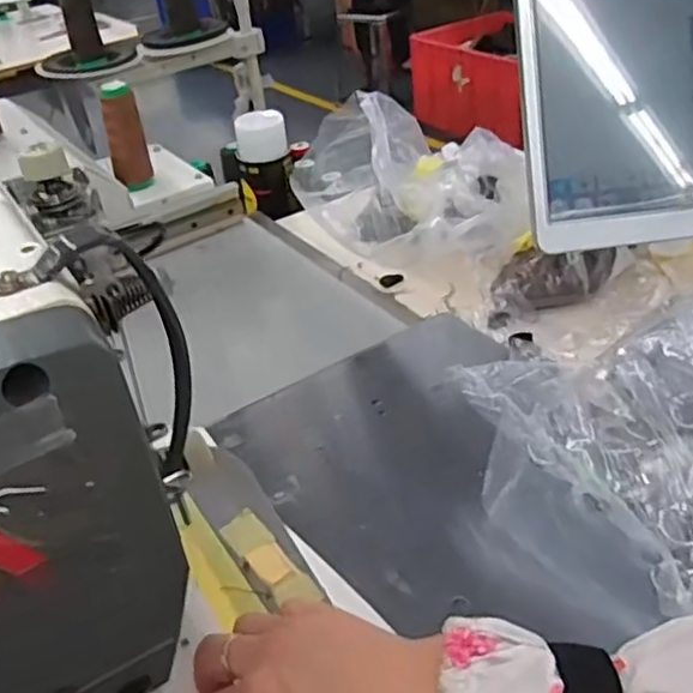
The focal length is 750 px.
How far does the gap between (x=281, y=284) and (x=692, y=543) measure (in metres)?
0.413

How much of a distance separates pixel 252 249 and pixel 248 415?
0.257 metres

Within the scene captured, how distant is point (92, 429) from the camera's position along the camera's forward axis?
0.676 feet

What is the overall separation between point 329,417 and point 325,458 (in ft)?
0.129

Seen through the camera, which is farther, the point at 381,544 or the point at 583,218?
the point at 583,218

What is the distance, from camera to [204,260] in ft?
2.473

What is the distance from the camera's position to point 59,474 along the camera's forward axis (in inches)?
8.02

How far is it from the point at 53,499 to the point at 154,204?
621mm

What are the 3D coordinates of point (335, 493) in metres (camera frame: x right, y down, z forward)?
(-0.008, 0.095, 0.485)

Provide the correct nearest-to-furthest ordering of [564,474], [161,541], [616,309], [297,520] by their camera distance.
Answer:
[161,541], [564,474], [297,520], [616,309]

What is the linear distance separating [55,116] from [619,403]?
2.085 metres

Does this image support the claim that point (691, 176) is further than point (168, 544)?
Yes

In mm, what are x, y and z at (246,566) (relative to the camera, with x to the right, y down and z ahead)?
(-59, 129, 438)

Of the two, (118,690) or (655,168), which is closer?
(118,690)

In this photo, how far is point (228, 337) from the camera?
24.88 inches

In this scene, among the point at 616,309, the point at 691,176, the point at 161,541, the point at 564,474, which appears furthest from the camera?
the point at 616,309

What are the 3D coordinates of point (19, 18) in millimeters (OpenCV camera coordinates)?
(-899, -901, 1997)

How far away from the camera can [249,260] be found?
0.741 meters

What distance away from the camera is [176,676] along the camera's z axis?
0.393 meters

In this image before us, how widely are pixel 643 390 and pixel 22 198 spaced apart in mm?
376

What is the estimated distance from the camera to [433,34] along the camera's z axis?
2487 mm

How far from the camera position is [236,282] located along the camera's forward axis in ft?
2.321

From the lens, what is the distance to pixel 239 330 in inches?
25.25
